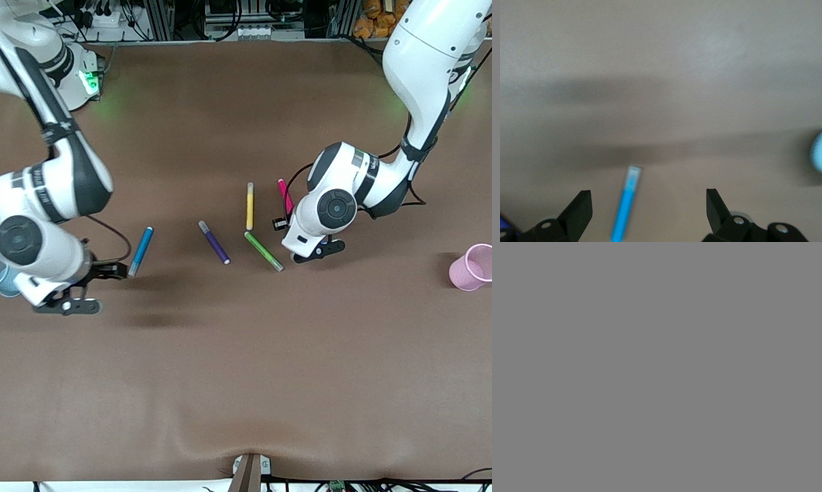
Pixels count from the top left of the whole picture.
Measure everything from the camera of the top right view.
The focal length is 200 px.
Before grasping the marker at x=626, y=211, what lateral and vertical alignment move is needed? A rough figure will do.
Answer: 0.04 meters to the left, then 0.08 meters down
Teleop check — nudging the hand 0.22 meters forward, would it still be short of the marker at x=626, y=211?
Answer: no
